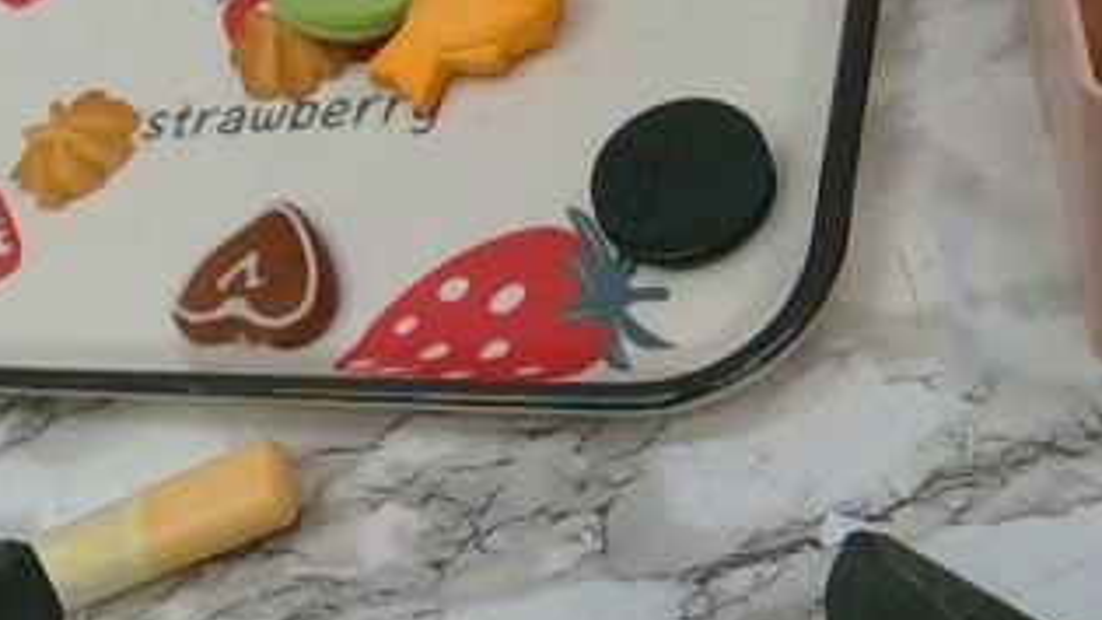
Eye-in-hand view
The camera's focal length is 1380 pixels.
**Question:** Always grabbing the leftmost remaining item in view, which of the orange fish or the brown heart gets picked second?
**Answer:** the orange fish

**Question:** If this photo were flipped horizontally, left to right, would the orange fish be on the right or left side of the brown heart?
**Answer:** left

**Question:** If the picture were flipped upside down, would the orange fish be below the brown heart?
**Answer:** yes

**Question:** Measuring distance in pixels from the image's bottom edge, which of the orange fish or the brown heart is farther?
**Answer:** the orange fish

